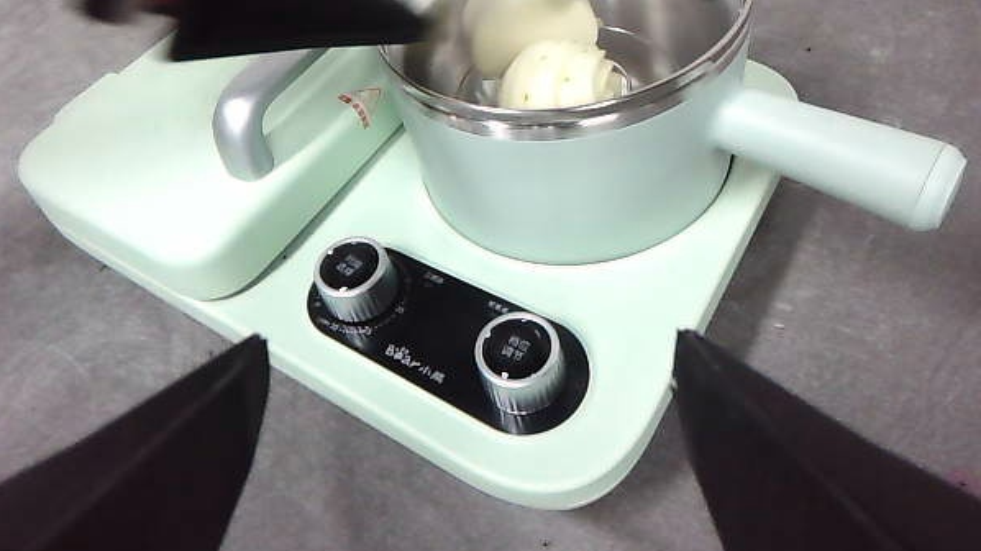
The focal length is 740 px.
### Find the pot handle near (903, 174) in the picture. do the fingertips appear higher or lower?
Lower

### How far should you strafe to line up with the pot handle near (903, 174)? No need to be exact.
Right by 144mm

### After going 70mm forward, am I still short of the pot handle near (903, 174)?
Yep

